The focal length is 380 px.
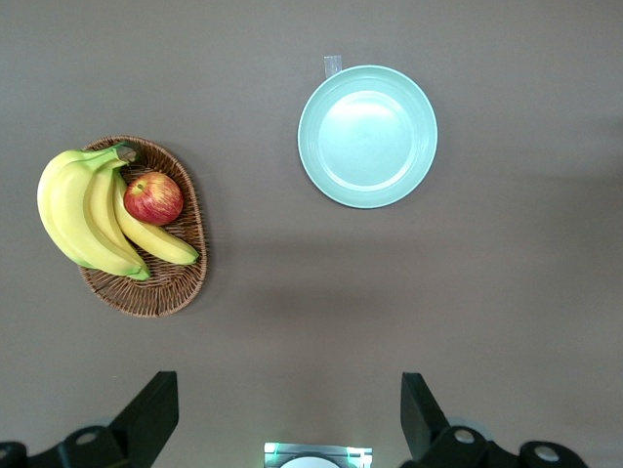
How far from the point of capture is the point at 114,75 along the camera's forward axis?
0.552 meters

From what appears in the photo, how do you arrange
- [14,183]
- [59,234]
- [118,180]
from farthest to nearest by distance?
[14,183] > [118,180] > [59,234]

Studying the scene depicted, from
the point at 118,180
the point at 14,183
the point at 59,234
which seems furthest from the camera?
the point at 14,183

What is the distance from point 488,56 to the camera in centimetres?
53.0

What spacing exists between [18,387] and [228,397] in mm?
373

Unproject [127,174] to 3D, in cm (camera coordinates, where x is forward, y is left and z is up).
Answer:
(56.6, 27.5, 8.9)

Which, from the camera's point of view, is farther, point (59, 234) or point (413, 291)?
point (413, 291)

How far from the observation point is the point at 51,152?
578mm

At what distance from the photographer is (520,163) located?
0.560m

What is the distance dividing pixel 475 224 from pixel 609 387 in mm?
378

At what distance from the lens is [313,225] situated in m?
0.589

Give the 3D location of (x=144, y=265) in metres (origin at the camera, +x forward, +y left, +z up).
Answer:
(0.561, 0.248, -0.046)

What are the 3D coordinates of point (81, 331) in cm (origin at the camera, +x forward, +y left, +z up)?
(64.1, 39.1, -16.6)

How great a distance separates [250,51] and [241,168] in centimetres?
16.6

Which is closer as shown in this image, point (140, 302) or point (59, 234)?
point (59, 234)

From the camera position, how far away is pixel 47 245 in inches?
24.01

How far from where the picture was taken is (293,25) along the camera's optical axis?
53.0 cm

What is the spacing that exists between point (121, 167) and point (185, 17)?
23.3cm

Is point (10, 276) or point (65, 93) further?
point (10, 276)

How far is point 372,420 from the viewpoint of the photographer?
2.162 feet

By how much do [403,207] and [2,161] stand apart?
62.1cm

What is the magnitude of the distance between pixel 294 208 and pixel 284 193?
2.7 centimetres

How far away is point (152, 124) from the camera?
565 millimetres
